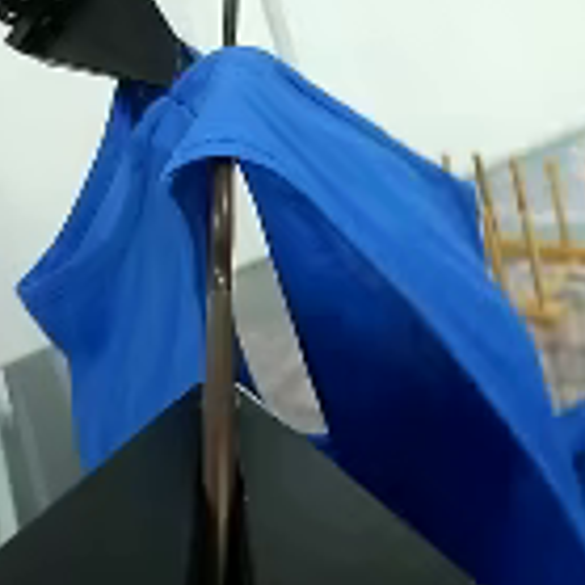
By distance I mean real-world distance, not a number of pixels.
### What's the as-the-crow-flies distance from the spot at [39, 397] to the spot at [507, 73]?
0.79 meters

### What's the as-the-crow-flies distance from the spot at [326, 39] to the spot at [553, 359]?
0.62 meters

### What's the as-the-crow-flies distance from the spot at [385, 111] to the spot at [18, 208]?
0.51 meters

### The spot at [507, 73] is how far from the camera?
1.37 meters

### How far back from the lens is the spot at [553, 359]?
0.82 meters

